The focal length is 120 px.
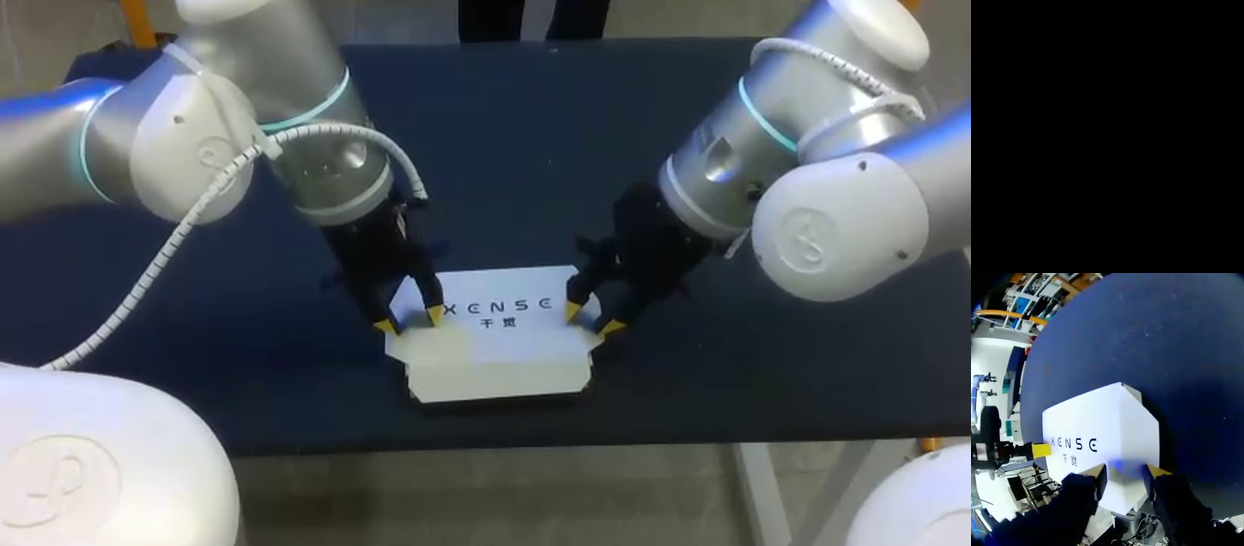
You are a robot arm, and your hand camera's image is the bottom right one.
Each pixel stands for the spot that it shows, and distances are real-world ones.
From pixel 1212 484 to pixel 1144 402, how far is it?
0.14m

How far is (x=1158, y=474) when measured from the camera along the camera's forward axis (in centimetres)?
8.0

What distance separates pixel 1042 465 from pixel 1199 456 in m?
0.47

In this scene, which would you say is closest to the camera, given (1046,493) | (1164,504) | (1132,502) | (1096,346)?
(1164,504)

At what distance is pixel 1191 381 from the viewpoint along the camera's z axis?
10.5cm

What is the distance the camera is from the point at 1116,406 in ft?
0.36

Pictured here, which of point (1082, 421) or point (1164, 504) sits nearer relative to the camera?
point (1164, 504)

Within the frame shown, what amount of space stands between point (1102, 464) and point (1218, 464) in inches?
5.13

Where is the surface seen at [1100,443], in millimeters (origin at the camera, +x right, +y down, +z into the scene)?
(-8, 35, 118)

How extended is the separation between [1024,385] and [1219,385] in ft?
2.48

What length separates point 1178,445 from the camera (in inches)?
4.40

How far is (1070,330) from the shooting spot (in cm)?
26.9

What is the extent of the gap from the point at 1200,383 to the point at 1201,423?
4.6cm

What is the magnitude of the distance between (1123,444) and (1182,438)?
2.66 inches

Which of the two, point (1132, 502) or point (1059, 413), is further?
point (1059, 413)

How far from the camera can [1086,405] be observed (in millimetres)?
135

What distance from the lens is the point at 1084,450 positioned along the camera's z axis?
13.2cm

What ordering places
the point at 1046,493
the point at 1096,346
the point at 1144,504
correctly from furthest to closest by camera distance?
the point at 1046,493 > the point at 1096,346 > the point at 1144,504

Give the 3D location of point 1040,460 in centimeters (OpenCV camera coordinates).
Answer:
(-26.6, 18.7, 37.4)

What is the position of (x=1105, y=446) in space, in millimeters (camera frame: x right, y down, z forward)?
(-2, 36, 113)

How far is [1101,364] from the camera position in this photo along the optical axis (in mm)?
186

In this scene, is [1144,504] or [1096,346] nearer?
[1144,504]

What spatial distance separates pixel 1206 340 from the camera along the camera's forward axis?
90 mm
